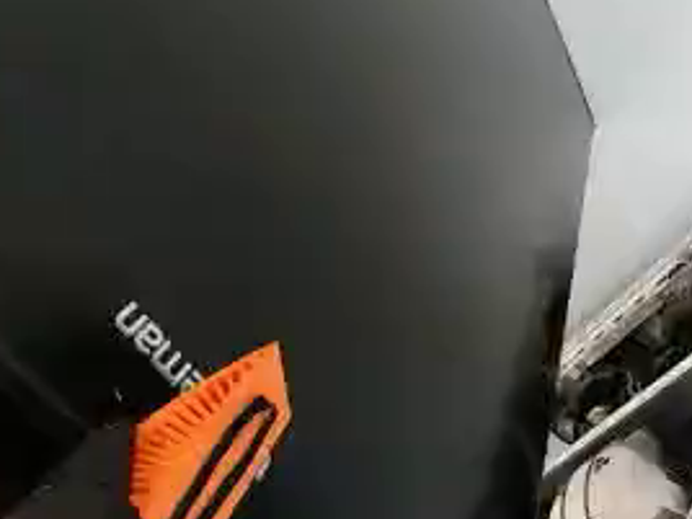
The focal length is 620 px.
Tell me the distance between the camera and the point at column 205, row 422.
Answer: 6.2 inches
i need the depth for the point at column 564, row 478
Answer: 31.3 inches
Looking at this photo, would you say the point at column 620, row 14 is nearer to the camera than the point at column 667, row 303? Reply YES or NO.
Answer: YES
